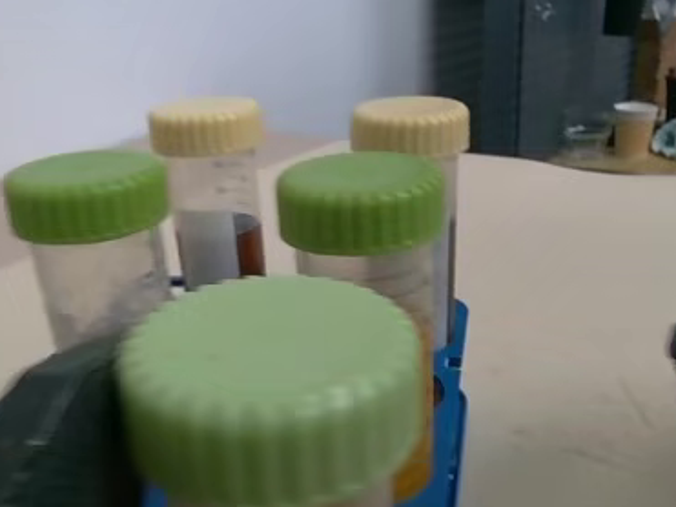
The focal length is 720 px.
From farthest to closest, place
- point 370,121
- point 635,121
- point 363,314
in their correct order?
point 635,121 > point 370,121 > point 363,314

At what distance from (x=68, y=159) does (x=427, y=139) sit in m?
0.10

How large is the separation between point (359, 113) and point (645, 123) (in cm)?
108.3

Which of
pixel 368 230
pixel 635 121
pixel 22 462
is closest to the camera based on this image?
pixel 22 462

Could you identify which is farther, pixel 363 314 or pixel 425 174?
pixel 425 174

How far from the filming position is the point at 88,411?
75 millimetres

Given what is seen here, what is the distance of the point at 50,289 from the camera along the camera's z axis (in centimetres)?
17.2

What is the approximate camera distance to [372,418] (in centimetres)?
6.9

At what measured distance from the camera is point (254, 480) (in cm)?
6.7

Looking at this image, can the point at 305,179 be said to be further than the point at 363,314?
Yes

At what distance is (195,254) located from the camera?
0.24m

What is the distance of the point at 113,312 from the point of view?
0.17m

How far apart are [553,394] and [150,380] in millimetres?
227

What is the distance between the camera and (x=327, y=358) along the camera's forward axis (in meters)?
0.07

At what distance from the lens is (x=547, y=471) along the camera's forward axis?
0.23m

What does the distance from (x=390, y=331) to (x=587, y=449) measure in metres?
0.19

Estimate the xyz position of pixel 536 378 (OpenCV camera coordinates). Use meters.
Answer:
(0.079, 0.050, 0.284)

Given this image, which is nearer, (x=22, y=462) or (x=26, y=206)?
(x=22, y=462)

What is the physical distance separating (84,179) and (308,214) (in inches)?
2.10

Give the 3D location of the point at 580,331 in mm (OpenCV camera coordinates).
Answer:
(109, 35, 319)

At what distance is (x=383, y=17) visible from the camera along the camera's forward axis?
3.477ft

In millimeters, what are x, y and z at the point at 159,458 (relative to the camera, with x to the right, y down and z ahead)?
(-18, 21, 72)
